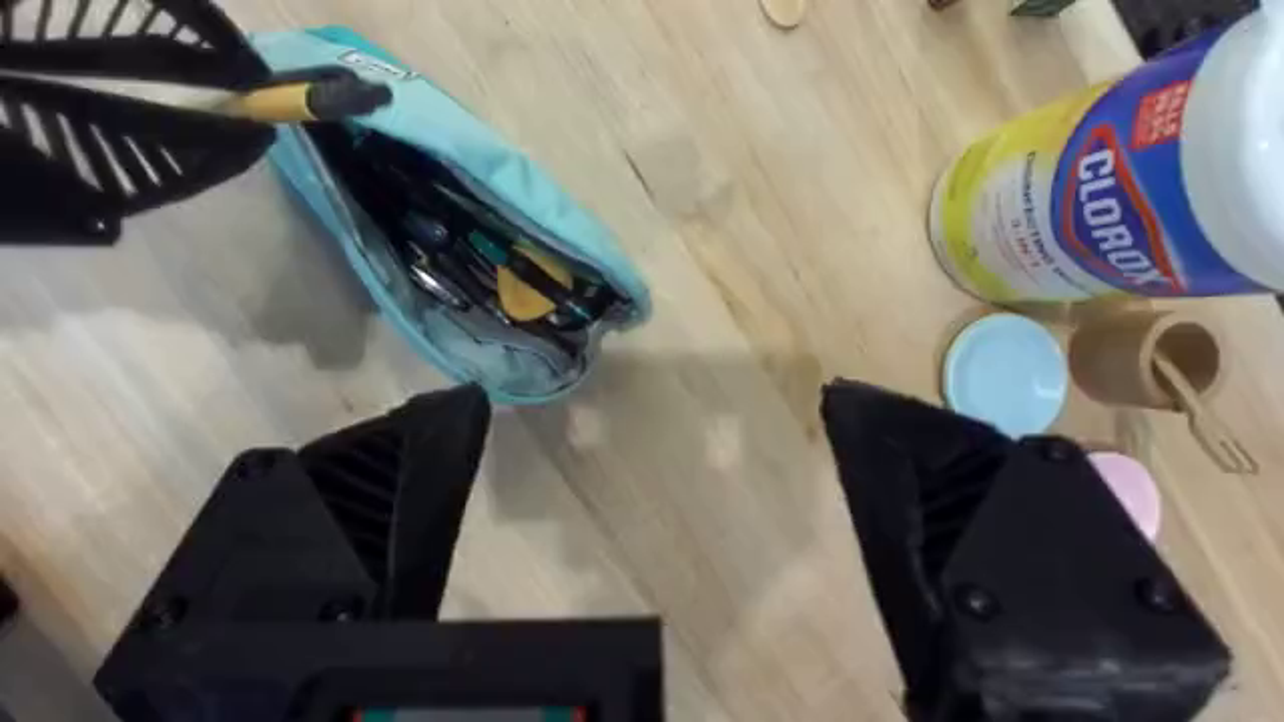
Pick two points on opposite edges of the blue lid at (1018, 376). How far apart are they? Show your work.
True size ≈ 7.7 cm
Edge pixels: (952, 347), (1064, 397)
Apparent size = √((1064 − 952)² + (397 − 347)²) = 123 px
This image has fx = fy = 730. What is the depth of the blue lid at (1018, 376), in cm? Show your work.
Distance from the camera = focal length × true size / apparent size = 730 × 7.7 / 123 = 45.7 cm
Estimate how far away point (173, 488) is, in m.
0.40
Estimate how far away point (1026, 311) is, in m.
0.46
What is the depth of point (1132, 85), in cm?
30.2
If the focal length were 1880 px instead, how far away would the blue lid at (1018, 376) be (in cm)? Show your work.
Distance from the camera = focal length × true size / apparent size = 1880 × 7.7 / 123 = 117.7 cm
